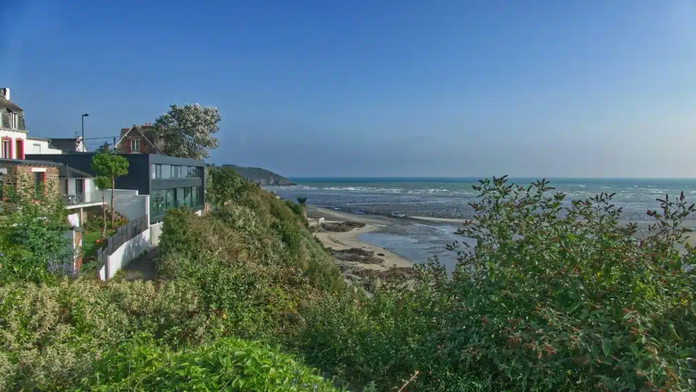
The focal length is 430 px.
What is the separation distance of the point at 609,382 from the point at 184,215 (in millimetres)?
16873

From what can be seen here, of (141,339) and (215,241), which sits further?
(215,241)

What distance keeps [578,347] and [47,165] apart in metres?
26.6

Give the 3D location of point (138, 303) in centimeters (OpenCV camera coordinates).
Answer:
(-348, 178, 718)

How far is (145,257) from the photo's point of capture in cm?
1842

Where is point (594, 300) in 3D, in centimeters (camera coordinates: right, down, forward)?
(274, 116, 481)

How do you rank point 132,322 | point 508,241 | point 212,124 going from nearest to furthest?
point 508,241, point 132,322, point 212,124

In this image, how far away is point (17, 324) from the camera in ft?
19.3

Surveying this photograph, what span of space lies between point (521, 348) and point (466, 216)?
55757mm

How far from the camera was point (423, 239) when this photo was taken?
3753cm

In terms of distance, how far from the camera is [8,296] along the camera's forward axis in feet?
21.1

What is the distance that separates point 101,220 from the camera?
949 inches

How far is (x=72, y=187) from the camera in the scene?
26.2 meters

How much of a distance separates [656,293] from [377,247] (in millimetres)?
29562

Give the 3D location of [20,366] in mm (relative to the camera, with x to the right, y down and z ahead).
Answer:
(-3577, 1861, 4727)

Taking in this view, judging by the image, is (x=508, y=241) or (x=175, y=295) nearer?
(x=508, y=241)

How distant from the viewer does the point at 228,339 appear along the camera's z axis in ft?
15.8

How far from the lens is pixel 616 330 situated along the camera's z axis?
14.1 ft

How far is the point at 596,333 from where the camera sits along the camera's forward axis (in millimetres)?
4176

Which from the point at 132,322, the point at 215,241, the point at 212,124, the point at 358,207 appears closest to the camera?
the point at 132,322

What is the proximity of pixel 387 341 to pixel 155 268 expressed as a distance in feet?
41.6

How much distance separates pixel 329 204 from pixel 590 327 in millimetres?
74884

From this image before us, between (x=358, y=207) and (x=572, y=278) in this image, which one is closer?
(x=572, y=278)
